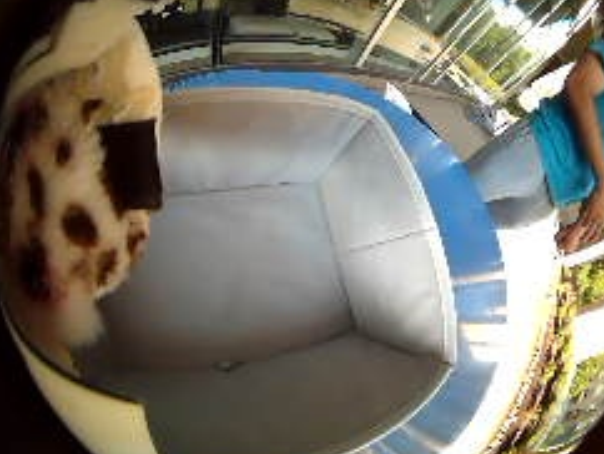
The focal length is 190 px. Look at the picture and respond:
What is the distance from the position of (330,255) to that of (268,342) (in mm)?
132

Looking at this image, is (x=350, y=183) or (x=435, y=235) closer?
(x=435, y=235)

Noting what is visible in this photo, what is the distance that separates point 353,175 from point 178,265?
0.734 ft

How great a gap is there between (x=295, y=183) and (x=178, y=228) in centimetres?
16.4

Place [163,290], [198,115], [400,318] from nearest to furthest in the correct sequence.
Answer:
[198,115]
[400,318]
[163,290]

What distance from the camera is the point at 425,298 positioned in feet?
0.411

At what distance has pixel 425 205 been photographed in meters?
0.123

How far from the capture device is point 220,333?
0.635 ft

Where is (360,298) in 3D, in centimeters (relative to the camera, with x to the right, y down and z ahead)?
(6.5, 8.3, 20.5)

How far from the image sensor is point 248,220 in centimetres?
23.7

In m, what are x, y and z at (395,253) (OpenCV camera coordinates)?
(0.081, 0.025, 0.153)

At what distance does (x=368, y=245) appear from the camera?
18.5 cm

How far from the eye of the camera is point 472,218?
0.391 meters

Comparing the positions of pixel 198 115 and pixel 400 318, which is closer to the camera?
pixel 198 115

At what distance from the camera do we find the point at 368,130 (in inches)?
5.82

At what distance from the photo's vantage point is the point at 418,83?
169.1cm

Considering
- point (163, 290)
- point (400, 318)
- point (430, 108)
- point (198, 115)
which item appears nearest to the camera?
point (198, 115)

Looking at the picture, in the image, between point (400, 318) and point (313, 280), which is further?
point (313, 280)

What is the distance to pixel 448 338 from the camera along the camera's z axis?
4.07 inches

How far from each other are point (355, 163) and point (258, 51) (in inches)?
56.96

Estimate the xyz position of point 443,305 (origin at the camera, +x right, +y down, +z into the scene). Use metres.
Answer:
(0.101, 0.062, 0.111)

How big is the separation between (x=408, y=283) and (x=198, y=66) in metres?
1.421

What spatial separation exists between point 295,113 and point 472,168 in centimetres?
66.1
